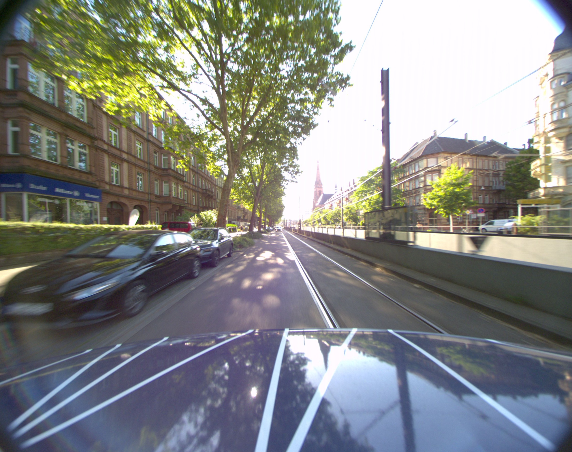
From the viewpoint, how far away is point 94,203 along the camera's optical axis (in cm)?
1561

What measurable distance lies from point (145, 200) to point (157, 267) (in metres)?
24.7

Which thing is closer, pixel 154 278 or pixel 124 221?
pixel 154 278

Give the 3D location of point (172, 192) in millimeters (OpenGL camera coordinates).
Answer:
(-15676, 4818, -27412)

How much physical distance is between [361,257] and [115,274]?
8.54 metres

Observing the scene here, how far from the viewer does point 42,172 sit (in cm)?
1236

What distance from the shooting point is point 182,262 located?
5131mm

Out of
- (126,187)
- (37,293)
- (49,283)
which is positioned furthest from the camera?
(126,187)

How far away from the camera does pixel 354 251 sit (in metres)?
10.0

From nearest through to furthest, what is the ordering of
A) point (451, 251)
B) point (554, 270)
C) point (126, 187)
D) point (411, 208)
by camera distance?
point (554, 270) → point (451, 251) → point (126, 187) → point (411, 208)

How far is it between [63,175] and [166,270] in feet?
52.5

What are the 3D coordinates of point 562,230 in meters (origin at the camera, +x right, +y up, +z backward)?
(11.69, -0.09, -8.53)

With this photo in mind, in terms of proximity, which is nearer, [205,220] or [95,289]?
[95,289]

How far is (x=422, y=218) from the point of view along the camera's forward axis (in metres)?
43.0

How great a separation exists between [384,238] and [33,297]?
815 centimetres

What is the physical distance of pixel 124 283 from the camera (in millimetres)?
3314

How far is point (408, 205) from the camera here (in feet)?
156

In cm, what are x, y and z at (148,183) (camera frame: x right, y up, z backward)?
(-1692, 546, -2455)

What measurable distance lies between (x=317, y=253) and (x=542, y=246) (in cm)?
1005

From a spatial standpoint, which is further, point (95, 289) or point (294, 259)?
point (294, 259)

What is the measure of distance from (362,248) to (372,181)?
45.4 meters

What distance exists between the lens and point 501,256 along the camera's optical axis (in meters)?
10.5

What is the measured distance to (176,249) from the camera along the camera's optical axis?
17.5 feet
